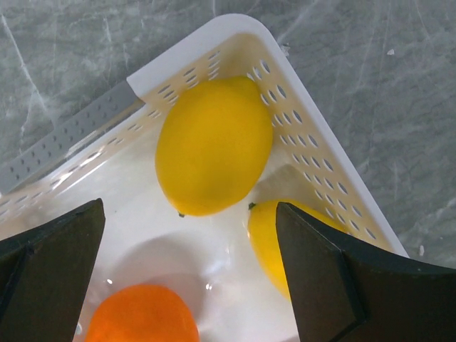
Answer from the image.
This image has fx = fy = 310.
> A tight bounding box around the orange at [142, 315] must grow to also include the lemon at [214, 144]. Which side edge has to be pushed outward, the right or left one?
right
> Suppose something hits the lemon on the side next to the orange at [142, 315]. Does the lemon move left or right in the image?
right
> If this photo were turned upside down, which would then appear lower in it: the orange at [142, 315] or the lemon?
the lemon
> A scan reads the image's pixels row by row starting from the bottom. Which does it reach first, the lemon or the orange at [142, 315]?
the orange
